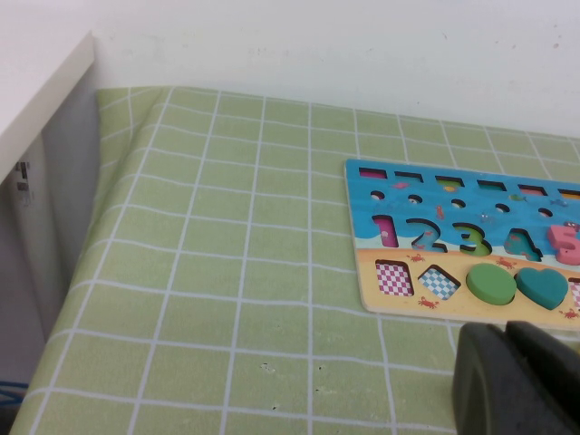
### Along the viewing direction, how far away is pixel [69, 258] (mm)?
About 773 mm

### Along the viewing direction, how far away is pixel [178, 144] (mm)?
About 535 mm

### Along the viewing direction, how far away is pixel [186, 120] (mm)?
About 572 mm

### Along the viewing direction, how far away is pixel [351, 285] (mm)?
About 417 mm

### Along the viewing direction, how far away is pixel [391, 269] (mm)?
About 432 mm

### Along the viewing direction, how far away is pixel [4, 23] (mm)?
About 555 mm

